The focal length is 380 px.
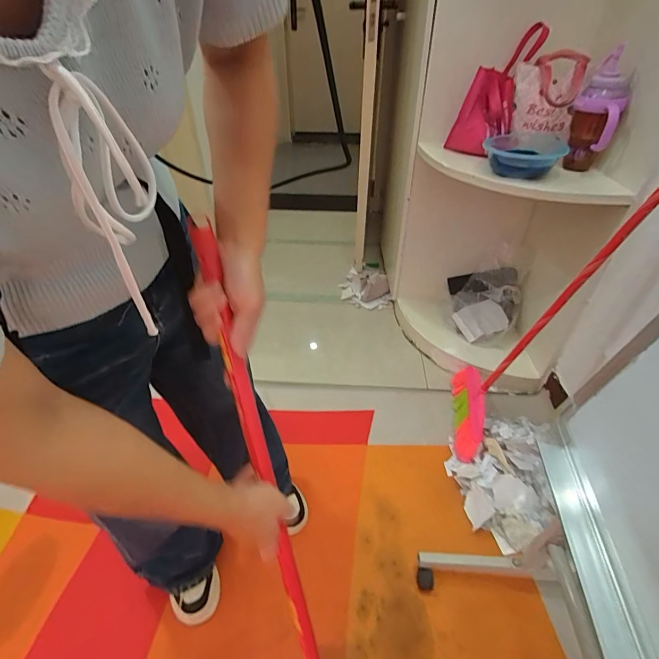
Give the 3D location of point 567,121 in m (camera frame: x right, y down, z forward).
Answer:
(0.622, -0.543, 0.987)

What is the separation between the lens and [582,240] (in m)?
1.15

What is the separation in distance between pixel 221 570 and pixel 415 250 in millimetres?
1220

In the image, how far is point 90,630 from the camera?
0.80 metres

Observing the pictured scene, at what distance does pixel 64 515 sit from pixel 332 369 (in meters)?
0.98

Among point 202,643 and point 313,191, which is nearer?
point 202,643

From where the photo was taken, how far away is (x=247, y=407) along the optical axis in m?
0.42

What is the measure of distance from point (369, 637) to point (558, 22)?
1560mm

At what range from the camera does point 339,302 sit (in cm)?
177.2

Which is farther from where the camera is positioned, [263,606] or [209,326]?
[263,606]

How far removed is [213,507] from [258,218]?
284 mm

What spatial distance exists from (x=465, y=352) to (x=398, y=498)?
1.917 feet

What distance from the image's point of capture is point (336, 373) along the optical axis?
1.57 metres

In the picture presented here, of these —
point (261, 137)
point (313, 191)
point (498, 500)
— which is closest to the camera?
point (261, 137)

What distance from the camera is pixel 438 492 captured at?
1.04 meters

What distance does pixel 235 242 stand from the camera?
1.276 feet

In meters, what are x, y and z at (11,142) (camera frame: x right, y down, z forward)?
(-0.154, -0.091, 0.183)

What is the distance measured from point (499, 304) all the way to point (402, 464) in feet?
2.26

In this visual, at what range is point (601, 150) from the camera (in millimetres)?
918

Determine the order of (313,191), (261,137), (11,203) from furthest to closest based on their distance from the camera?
(313,191) → (261,137) → (11,203)

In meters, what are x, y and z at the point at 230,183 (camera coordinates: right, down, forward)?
(-0.100, -0.147, 0.382)

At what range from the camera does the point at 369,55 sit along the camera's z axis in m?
1.35
